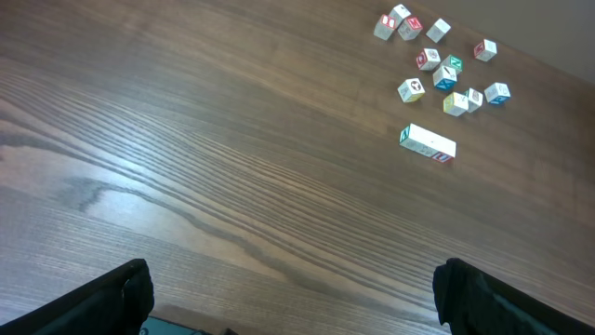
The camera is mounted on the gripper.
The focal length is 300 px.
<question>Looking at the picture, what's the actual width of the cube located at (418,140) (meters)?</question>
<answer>Close to 0.038 meters.</answer>
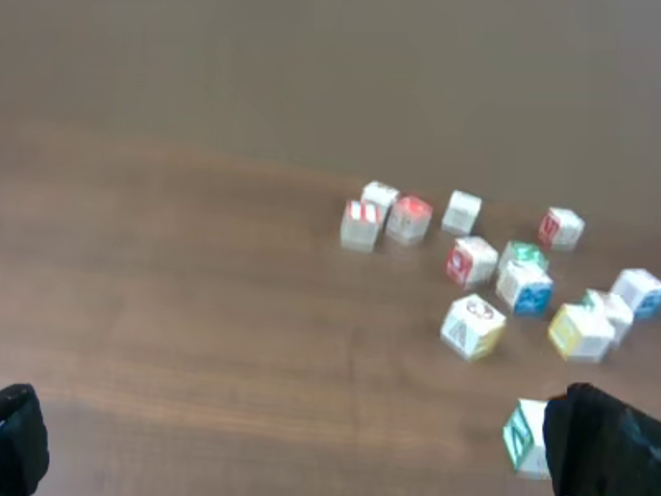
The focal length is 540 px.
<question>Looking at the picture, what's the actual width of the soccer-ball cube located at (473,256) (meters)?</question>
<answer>Close to 0.039 meters.</answer>
